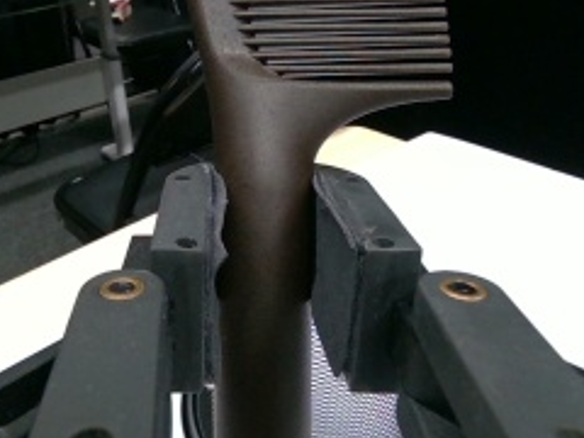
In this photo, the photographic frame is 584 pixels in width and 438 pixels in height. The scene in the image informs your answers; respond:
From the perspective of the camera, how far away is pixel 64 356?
0.058 meters

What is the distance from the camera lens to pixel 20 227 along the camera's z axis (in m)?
1.483

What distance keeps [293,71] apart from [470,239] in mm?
340

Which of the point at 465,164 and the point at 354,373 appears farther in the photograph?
the point at 465,164

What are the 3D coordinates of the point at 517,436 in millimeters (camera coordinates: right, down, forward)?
(21, 21, 53)

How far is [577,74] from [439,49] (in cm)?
95.6

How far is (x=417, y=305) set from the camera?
0.077m

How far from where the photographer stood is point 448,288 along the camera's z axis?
78mm

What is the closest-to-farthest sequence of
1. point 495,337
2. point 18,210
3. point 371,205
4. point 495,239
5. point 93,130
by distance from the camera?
point 495,337, point 371,205, point 495,239, point 18,210, point 93,130

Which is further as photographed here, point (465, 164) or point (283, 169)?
point (465, 164)

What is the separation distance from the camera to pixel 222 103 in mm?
103

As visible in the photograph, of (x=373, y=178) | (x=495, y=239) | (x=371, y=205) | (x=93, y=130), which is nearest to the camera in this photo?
(x=371, y=205)

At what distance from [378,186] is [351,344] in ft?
1.312

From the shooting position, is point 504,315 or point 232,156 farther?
point 232,156

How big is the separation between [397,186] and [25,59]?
5.309 ft

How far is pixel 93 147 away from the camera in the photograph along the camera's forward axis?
1.917 metres

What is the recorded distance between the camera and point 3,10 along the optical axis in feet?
5.105

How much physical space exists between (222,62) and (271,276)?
43 millimetres

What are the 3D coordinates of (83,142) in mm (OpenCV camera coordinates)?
(-803, -296, 1953)

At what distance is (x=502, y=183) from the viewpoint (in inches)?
19.33

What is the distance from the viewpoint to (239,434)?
0.103 metres

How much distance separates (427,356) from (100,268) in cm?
36.3

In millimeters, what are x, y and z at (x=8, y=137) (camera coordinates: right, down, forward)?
(-1092, -315, 1912)
